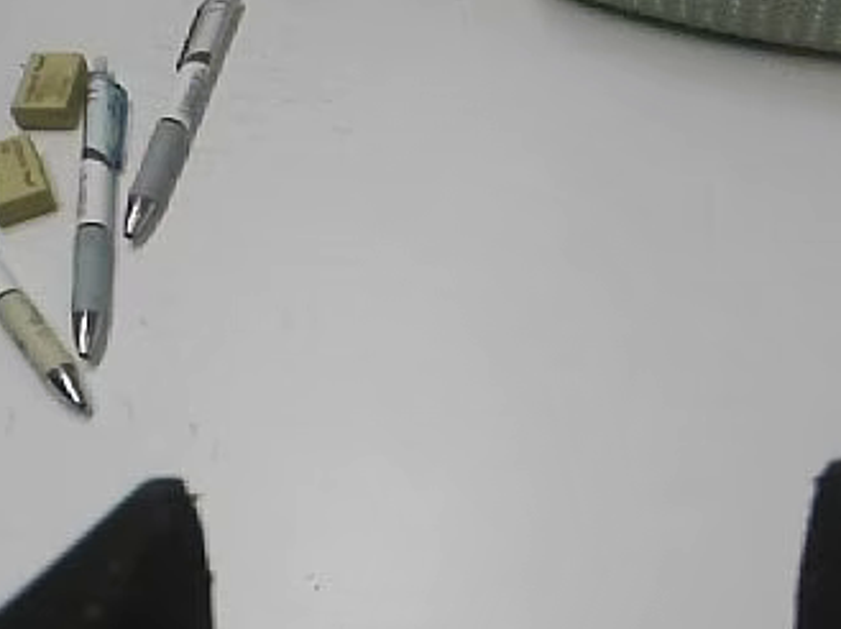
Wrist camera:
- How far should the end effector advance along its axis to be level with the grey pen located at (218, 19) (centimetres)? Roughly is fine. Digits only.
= 42
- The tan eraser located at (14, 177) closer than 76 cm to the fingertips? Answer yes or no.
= yes
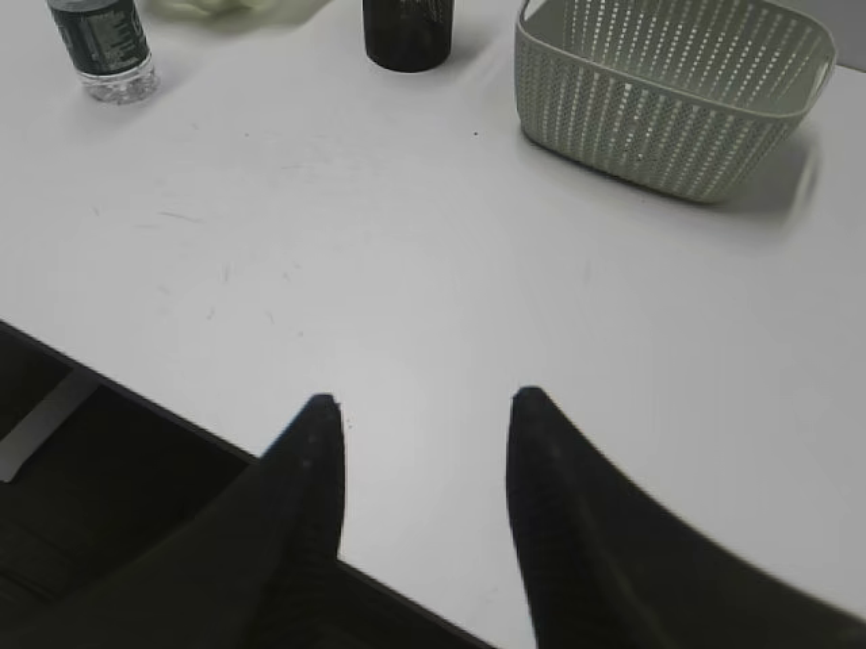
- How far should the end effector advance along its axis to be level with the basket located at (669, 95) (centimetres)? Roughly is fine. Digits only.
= 33
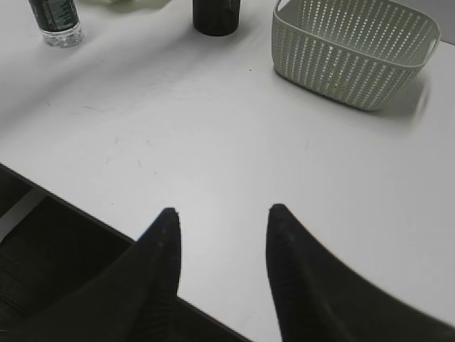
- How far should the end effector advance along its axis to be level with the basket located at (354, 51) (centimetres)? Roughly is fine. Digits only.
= 33
